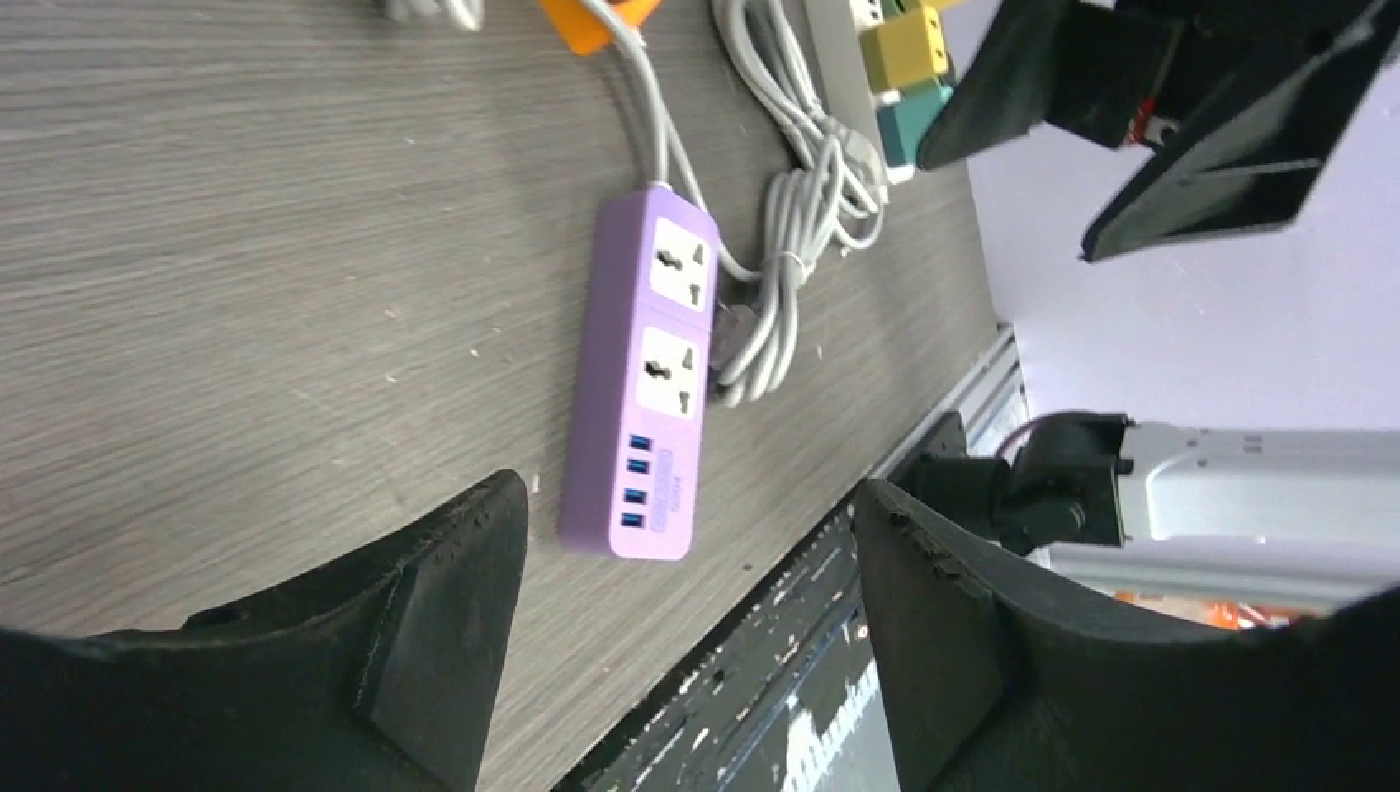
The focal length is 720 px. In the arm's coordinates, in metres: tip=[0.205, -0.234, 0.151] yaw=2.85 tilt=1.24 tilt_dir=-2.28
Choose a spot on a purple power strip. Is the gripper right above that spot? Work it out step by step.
Purple power strip: at (644, 358)
Where the gripper would land: (377, 498)
Gap right in the picture ≈ 0.091 m
Gap up in the picture ≈ 0.059 m
Picture right, in the arm's axes = (cos(yaw), sin(yaw)) = (cos(2.85), sin(2.85)) = (-0.958, 0.287)
Picture up, in the arm's axes = (-sin(yaw), cos(yaw)) = (-0.287, -0.958)
Move = gap right × picture right + gap up × picture up = 0.091 × (-0.958, 0.287) + 0.059 × (-0.287, -0.958) = (-0.104, -0.030) m
Target = tip + move = (0.205, -0.234) + (-0.104, -0.030) = (0.101, -0.264) m
Distance to move = √((-0.104)² + (-0.030)²) = 0.108 m
Lined up (within 0.02 m)? 0.108 ≥ 0.02, so no
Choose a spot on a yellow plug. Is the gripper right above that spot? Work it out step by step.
Yellow plug: at (902, 45)
Where the gripper would land: (377, 498)
Gap right in the picture ≈ 0.276 m
Gap up in the picture ≈ 0.288 m
Picture right, in the arm's axes = (cos(yaw), sin(yaw)) = (cos(2.85), sin(2.85)) = (-0.958, 0.287)
Picture up, in the arm's axes = (-sin(yaw), cos(yaw)) = (-0.287, -0.958)
Move = gap right × picture right + gap up × picture up = 0.276 × (-0.958, 0.287) + 0.288 × (-0.287, -0.958) = (-0.347, -0.197) m
Target = tip + move = (0.205, -0.234) + (-0.347, -0.197) = (-0.142, -0.431) m
Distance to move = √((-0.347)² + (-0.197)²) = 0.399 m
Lined up (within 0.02 m)? 0.399 ≥ 0.02, so no
